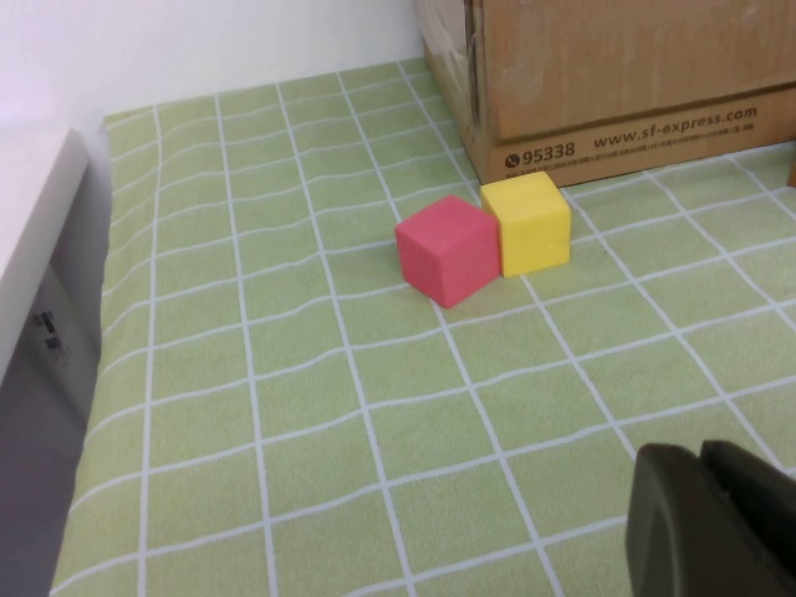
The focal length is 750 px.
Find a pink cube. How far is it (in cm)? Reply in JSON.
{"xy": [449, 243], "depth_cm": 37.6}
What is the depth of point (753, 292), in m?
0.377
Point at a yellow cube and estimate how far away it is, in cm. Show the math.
Location: (529, 205)
Endpoints: (519, 176), (542, 268)
Apparent span = √((542 - 519)² + (268 - 176)²) = 95 px
True span ≈ 5.1 cm
Distance from the camera = focal length × true span / apparent span = 750 × 5.1 / 95 = 40.3 cm
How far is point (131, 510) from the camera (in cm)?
32.3
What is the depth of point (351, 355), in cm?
37.7
